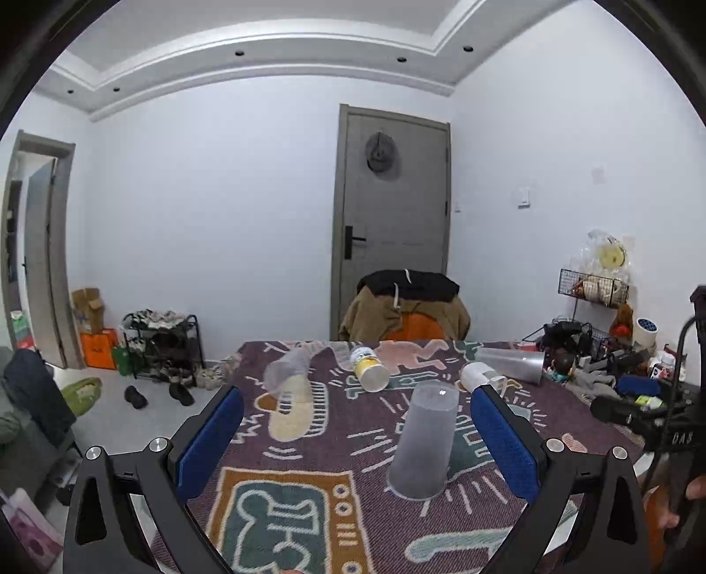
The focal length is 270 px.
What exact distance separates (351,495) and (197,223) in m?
1.943

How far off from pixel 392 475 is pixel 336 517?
0.093 meters

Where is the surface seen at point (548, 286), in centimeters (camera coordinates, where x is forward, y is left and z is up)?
(100.2, -87.2, 9.2)

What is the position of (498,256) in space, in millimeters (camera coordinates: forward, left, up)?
(1382, -817, 285)

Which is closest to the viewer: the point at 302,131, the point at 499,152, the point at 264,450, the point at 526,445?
the point at 526,445

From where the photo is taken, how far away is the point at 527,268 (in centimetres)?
114.6

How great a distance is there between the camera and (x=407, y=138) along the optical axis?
5.654 ft

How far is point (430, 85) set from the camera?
1567 millimetres

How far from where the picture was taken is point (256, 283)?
71.78 inches

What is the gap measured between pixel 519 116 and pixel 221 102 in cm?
200.4

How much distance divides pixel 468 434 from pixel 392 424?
137mm

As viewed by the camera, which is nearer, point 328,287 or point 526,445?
point 526,445

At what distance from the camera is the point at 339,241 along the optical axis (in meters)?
1.846

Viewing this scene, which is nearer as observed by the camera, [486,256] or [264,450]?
[264,450]

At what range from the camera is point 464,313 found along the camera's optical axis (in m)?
1.245

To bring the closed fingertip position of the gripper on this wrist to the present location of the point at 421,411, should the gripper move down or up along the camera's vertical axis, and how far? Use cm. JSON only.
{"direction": "down", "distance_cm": 7.5}

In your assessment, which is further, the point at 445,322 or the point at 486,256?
the point at 486,256

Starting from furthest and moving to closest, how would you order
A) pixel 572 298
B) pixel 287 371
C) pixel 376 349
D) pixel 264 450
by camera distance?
pixel 572 298, pixel 376 349, pixel 287 371, pixel 264 450

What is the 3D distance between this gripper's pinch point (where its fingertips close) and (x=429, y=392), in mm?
181

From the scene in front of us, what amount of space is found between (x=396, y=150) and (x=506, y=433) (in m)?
2.054

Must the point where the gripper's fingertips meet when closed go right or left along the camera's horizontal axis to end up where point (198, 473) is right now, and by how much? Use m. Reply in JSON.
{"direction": "left", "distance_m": 0.050}

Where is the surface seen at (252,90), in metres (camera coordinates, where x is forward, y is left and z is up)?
(1.445, 0.770, 1.622)

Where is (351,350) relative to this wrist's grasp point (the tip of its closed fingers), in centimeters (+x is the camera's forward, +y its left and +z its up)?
(54.2, 0.9, -7.4)

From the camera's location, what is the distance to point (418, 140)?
5.707 feet

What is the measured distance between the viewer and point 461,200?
172.9 centimetres

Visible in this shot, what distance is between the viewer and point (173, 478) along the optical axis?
0.175ft

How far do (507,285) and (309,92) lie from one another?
6.180 feet
